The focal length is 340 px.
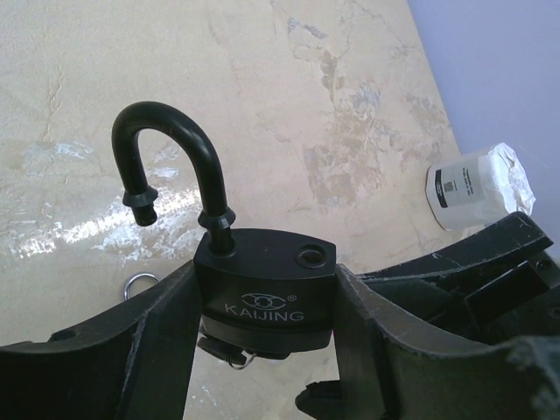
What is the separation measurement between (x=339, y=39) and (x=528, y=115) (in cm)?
37.2

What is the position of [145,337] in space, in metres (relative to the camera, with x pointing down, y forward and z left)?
(0.030, 0.082, 0.034)

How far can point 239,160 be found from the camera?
34.5cm

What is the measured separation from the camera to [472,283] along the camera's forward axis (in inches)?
6.43

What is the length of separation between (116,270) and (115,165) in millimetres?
84

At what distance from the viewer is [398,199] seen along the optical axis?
49.6 centimetres

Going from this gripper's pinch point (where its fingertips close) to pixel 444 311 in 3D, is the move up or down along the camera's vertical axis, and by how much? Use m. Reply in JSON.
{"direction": "down", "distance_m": 0.027}

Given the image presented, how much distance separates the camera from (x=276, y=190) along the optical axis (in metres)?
0.365

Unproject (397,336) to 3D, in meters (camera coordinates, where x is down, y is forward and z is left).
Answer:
(0.026, 0.072, -0.024)

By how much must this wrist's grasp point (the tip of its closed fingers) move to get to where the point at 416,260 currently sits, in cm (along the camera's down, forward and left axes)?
(0.0, 2.5, -7.5)

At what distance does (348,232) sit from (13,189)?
0.328 metres

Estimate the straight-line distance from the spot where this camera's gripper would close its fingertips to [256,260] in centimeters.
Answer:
2.5

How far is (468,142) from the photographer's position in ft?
2.193

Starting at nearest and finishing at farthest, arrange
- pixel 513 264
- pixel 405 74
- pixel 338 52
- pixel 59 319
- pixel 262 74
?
pixel 513 264
pixel 59 319
pixel 262 74
pixel 338 52
pixel 405 74

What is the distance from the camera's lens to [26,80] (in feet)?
0.810

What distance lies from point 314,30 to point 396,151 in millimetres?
209

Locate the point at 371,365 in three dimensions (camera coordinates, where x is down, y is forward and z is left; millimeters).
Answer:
(36, 79, -20)

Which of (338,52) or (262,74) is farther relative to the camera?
(338,52)

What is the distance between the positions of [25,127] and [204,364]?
0.228m

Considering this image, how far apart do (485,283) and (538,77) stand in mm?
578

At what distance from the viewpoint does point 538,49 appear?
553 mm

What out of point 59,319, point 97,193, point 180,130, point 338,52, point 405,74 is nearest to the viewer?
point 180,130

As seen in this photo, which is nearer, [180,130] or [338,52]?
[180,130]

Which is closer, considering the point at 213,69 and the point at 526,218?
the point at 526,218

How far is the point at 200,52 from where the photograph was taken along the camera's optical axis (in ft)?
1.116

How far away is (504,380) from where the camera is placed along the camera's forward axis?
0.125 feet

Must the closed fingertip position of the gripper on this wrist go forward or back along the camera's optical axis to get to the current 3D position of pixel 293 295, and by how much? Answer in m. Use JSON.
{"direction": "back", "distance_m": 0.027}
